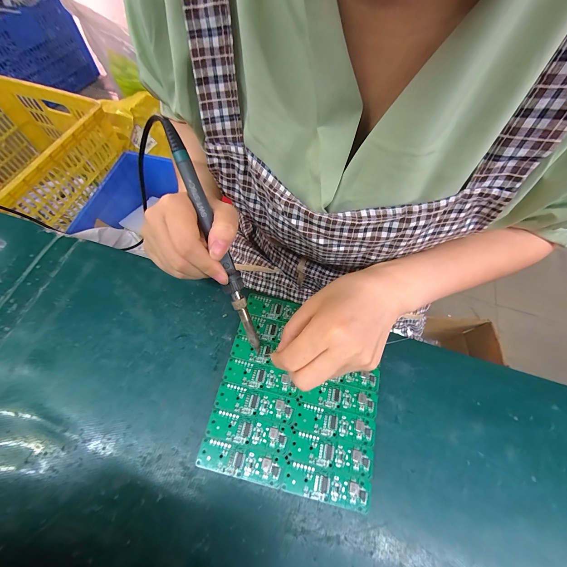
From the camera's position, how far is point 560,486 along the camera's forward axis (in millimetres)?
218

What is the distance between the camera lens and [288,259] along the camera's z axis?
356 millimetres

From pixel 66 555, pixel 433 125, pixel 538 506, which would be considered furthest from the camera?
pixel 538 506

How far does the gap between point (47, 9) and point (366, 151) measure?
6.827 ft

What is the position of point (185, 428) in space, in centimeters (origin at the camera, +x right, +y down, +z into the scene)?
(-8.4, 12.4, 22.1)

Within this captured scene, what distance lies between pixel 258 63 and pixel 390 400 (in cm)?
28.5

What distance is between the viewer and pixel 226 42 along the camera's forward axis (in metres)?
0.17

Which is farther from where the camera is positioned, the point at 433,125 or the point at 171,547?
the point at 171,547

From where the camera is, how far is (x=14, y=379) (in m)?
0.23

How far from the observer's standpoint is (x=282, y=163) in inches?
7.97

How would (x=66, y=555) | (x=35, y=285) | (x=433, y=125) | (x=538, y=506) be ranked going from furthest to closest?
(x=35, y=285)
(x=538, y=506)
(x=66, y=555)
(x=433, y=125)

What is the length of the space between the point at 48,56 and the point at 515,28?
80.97 inches

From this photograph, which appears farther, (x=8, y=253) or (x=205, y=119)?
(x=8, y=253)

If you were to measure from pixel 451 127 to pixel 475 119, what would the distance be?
0.039 ft

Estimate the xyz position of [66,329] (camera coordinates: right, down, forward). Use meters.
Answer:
(-0.209, 0.045, 0.249)

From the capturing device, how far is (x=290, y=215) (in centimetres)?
20.9

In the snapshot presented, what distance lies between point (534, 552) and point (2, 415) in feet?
1.44

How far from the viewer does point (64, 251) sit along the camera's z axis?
0.28 metres

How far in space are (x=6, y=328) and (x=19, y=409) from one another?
79 mm

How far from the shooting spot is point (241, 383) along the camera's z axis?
22.8cm

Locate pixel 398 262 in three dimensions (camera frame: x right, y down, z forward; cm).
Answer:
(10.3, -1.9, 23.2)

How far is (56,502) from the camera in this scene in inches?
7.66
